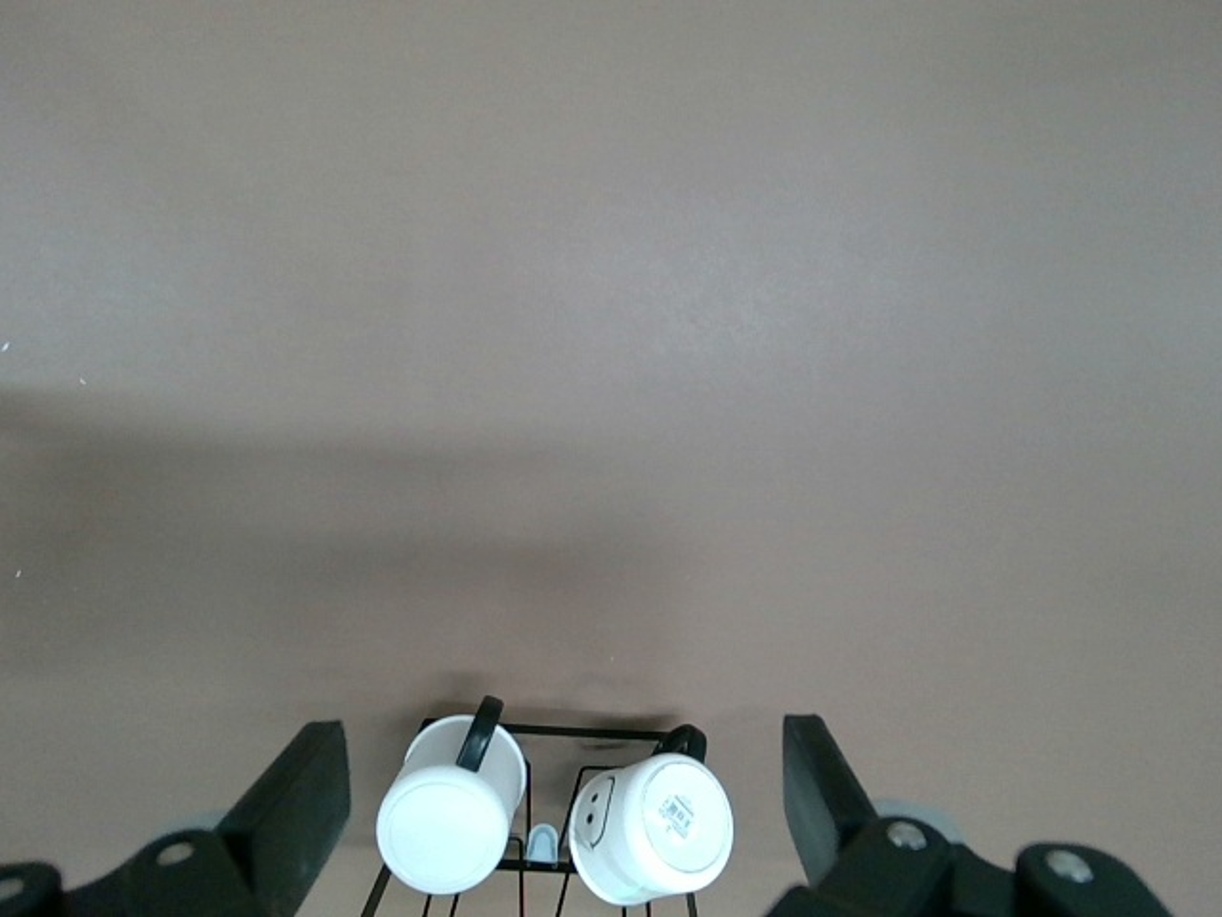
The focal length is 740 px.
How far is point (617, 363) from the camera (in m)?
0.594
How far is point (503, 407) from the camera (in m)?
0.598
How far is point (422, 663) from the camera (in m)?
0.632
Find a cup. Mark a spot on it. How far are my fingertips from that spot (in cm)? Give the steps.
Where the fingertips would meet: at (567, 730), depth ~ 16.4 cm
Cup: at (447, 810), depth ~ 48.9 cm
Ahead = object depth - fingertip depth = 48.9 - 16.4 = 32.5 cm
Right of the fingertips ~ -10.1 cm
Down from the fingertips ~ 17.3 cm
Straight-line distance = sqrt(ahead**2 + right**2 + down**2) = sqrt(32.5**2 + (-10.1)**2 + 17.3**2) = 38.2 cm
